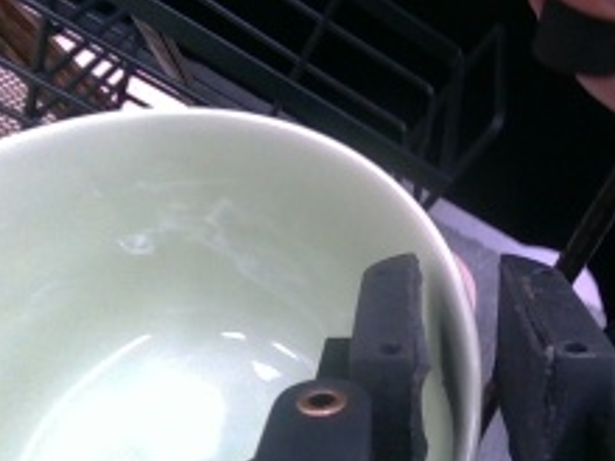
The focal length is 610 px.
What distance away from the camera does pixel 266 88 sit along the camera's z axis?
0.15 metres

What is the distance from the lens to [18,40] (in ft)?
0.69

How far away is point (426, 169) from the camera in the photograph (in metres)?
0.15

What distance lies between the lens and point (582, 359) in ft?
0.22

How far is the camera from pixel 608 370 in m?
0.07

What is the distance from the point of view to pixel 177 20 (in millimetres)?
147

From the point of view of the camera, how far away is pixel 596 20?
0.14 meters

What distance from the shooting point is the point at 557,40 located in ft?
0.51
